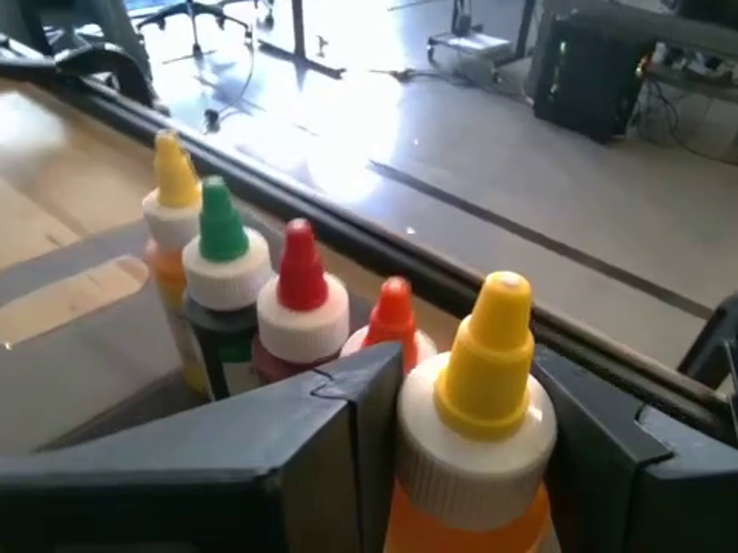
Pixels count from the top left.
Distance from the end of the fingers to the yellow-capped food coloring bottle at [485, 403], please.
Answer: Around 34 mm, I'd say.
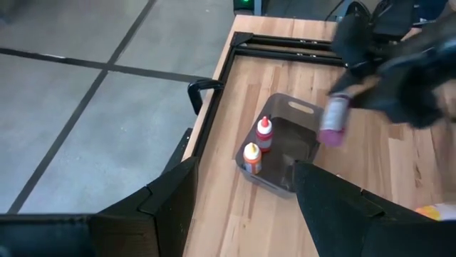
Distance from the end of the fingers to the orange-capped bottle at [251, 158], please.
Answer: Around 346 mm, I'd say.
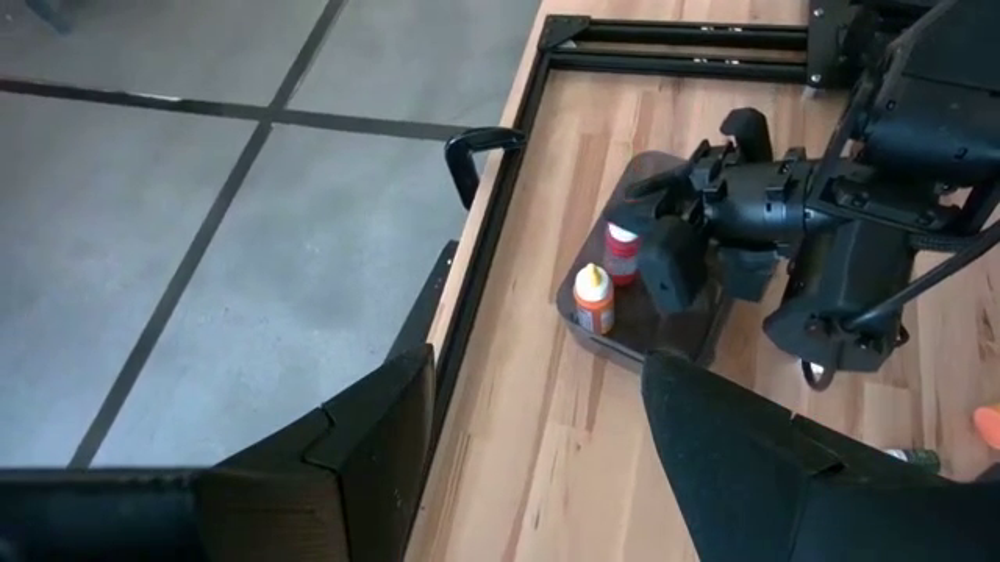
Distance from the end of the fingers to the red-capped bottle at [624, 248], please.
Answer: Around 368 mm, I'd say.
